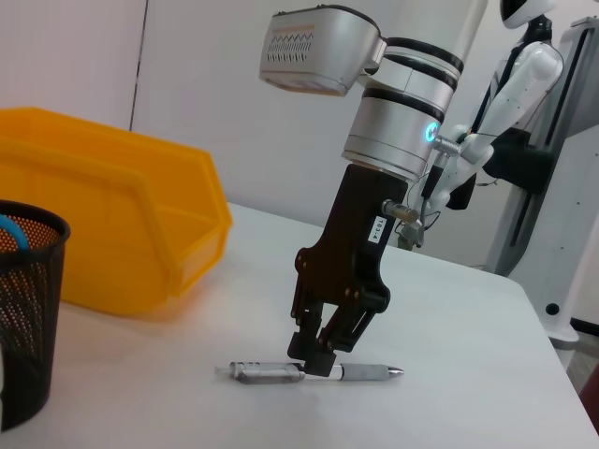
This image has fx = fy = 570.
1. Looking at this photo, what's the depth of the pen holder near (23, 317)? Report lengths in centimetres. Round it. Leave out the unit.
30
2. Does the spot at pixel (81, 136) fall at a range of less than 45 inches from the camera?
Yes
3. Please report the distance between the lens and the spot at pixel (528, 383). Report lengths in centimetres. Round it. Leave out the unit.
49
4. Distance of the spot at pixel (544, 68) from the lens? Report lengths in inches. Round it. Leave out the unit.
66
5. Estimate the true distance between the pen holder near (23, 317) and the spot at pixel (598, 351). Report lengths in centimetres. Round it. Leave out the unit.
274
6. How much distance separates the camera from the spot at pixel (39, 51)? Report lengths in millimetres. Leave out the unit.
617
